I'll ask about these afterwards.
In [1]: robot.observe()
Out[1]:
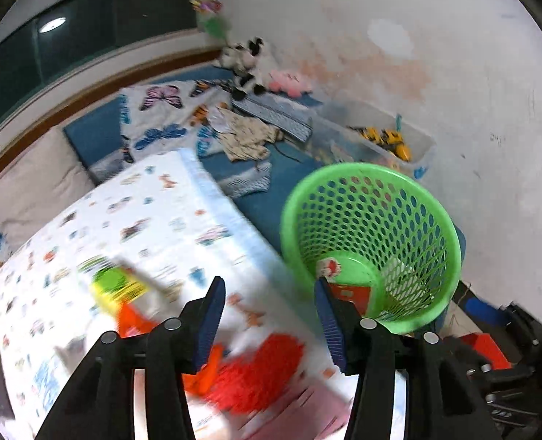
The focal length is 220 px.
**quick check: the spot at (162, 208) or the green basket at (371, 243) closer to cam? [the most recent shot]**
The spot at (162, 208) and the green basket at (371, 243) differ in depth, and the closer of them is the spot at (162, 208).

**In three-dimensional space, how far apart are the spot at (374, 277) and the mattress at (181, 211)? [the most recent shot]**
A string stretched from the spot at (374, 277) to the mattress at (181, 211) would measure 436 mm.

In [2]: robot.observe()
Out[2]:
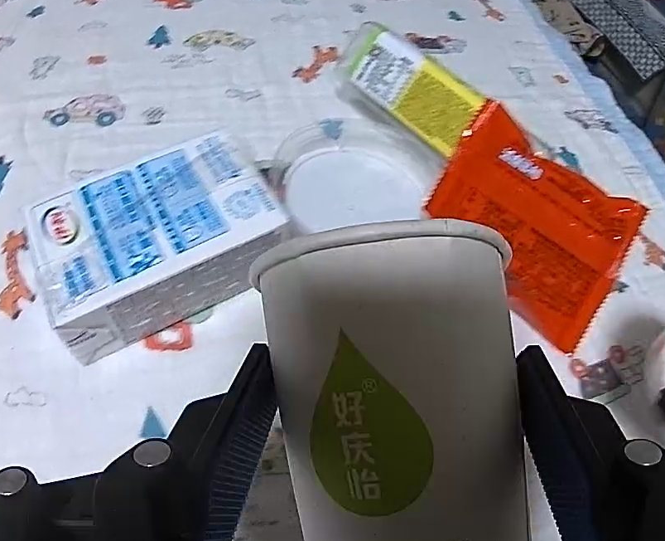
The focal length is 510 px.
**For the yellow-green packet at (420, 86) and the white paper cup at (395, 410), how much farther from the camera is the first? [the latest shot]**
Depth-wise, the yellow-green packet at (420, 86) exceeds the white paper cup at (395, 410) by 193 mm.

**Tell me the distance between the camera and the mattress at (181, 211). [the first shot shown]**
Measured from the camera, the mattress at (181, 211) is 368 mm away.

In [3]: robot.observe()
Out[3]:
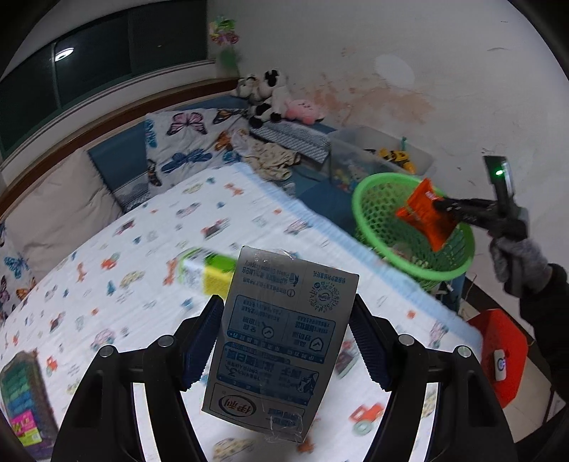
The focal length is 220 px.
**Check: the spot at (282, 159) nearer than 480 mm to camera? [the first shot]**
No.

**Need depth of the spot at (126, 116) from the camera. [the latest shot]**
Along the camera's viewing axis, the spot at (126, 116) is 963 mm out.

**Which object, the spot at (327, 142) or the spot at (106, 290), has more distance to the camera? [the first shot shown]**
For the spot at (327, 142) versus the spot at (106, 290), the deeper object is the spot at (327, 142).

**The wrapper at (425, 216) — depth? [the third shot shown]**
The wrapper at (425, 216) has a depth from the camera of 330 mm.

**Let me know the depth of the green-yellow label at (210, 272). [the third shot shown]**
The camera sees the green-yellow label at (210, 272) at a depth of 259 mm.

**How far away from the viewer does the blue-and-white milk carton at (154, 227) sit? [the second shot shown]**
The camera is separated from the blue-and-white milk carton at (154, 227) by 213 mm.

